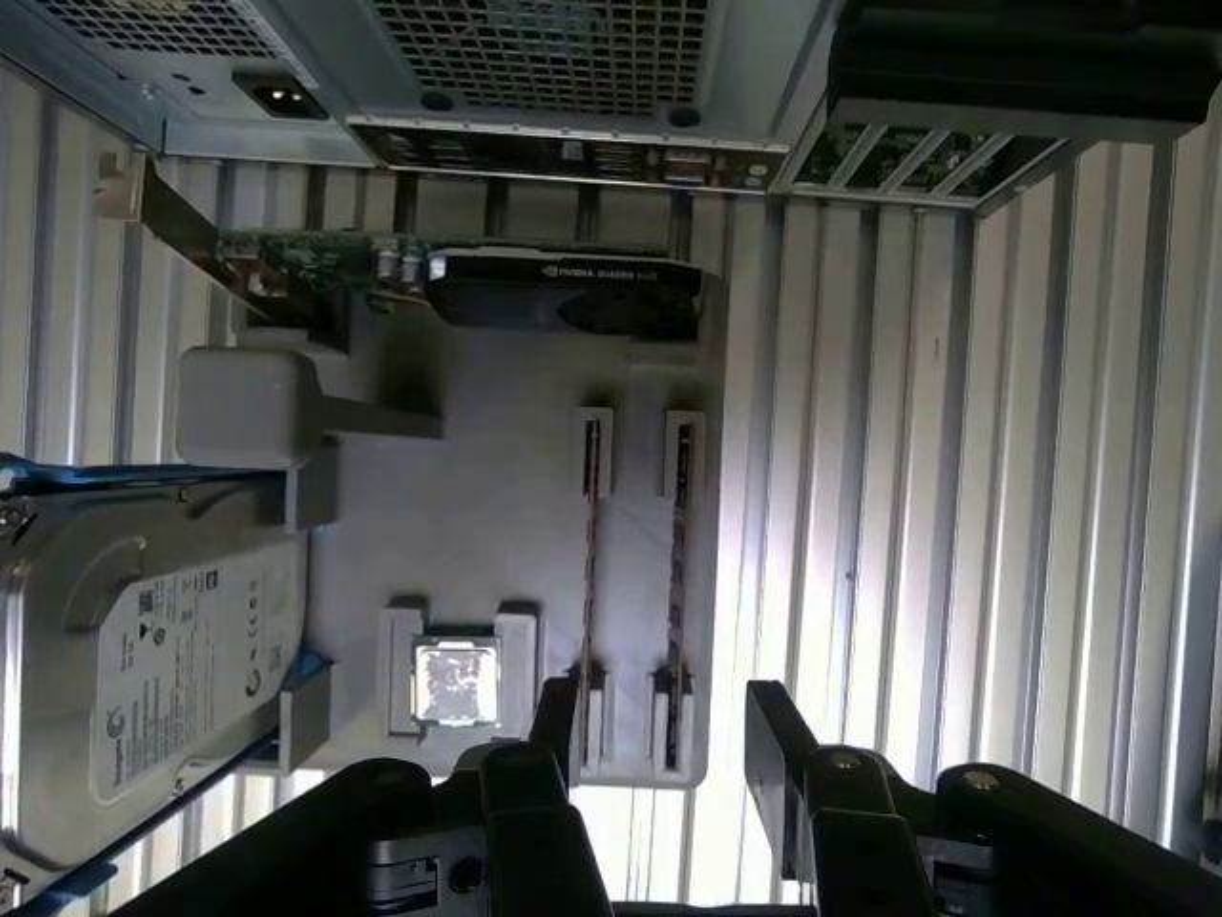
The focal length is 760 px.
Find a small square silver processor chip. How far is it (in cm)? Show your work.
Location: (455, 669)
Endpoints: (456, 639), (456, 726)
Span in the image = 726 - 639 = 87 px
Physical span ~ 3.6 cm
Distance from the camera = focal length * physical span / span in the image = 760 * 3.6 / 87 = 31.4 cm
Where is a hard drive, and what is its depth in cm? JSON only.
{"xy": [155, 600], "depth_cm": 21.9}
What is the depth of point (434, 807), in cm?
10.5
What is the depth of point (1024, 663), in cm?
31.7
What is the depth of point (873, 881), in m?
0.08
